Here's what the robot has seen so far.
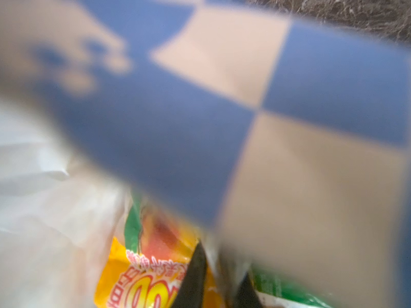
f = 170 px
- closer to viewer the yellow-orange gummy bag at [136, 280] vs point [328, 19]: yellow-orange gummy bag at [136, 280]
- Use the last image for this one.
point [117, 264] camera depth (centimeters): 13.6
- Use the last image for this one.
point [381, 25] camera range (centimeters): 19.1
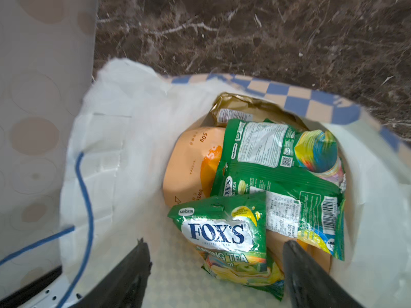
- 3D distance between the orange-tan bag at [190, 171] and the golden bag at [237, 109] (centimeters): 12.5
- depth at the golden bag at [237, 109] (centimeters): 28.7
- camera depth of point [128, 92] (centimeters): 15.4
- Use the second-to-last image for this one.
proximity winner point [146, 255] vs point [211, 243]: point [211, 243]
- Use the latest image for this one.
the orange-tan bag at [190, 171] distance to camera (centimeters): 26.0
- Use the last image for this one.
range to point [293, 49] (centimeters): 30.2
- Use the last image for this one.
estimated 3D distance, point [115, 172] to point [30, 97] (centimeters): 49.7
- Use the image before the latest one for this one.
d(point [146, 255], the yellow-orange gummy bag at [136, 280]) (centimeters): 1.5
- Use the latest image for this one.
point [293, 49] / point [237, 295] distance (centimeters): 38.7
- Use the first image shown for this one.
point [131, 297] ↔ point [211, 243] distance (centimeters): 7.5
